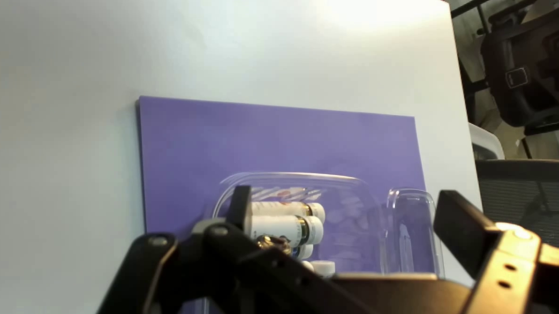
Input: Is it the surface at x=10, y=192 or the surface at x=506, y=33 that's farther from the camera?
Output: the surface at x=506, y=33
Input: Looking at this photo, what's the depth of the surface at x=411, y=165?
Output: 40.7 cm
Input: Find the distance between the surface at x=163, y=98 and the camera.
Output: 24.8 cm
Input: Work out how far the box at x=307, y=175 is from the camera's viewpoint.
Output: 30.8 cm
Input: Please tell me the depth of the surface at x=308, y=179 as seen from the camera.
Output: 31.2 cm
